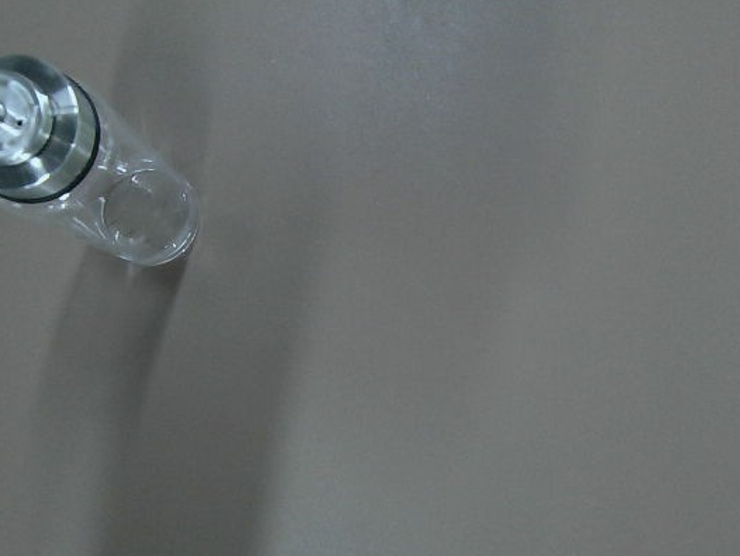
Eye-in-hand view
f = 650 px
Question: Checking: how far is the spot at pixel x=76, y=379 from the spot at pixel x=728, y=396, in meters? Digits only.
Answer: 0.394

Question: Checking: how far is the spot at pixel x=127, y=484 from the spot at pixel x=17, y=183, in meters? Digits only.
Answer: 0.216

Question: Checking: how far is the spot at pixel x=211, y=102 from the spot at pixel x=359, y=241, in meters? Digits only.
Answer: 0.126

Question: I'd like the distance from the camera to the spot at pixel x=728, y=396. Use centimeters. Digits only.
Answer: 39.9

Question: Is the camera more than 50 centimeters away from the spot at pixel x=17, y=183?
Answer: no

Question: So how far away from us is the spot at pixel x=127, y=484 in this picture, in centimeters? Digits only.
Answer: 38.0

